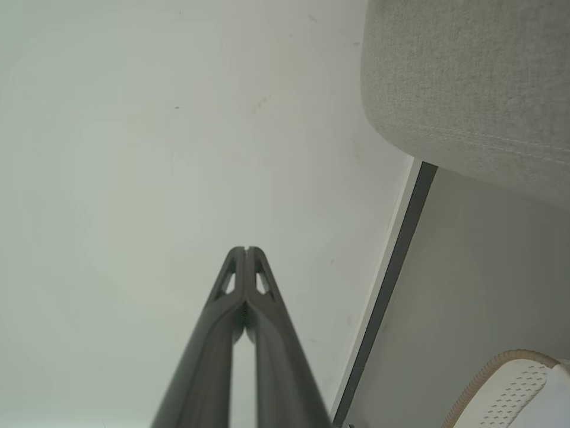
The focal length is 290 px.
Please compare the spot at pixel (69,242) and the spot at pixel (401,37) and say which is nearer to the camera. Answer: the spot at pixel (401,37)
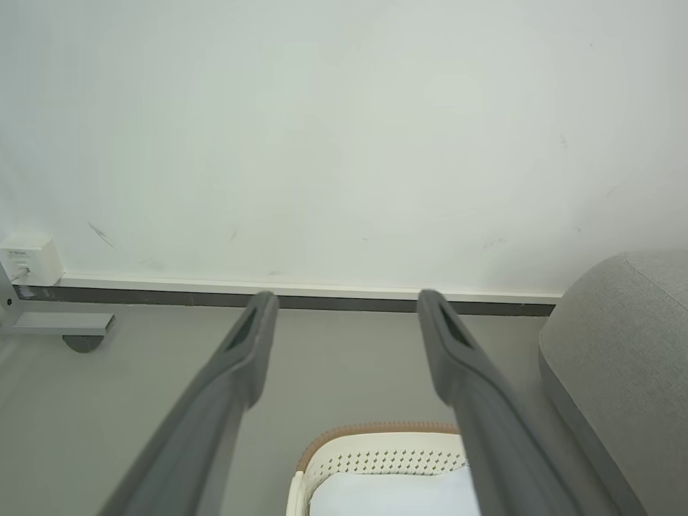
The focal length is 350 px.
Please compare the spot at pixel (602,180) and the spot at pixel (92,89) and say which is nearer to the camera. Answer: the spot at pixel (92,89)
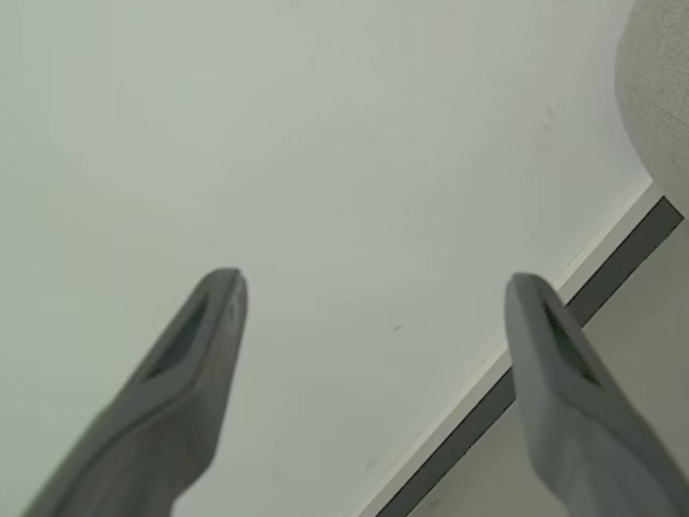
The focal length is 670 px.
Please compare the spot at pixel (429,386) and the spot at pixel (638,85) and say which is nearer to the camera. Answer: the spot at pixel (638,85)
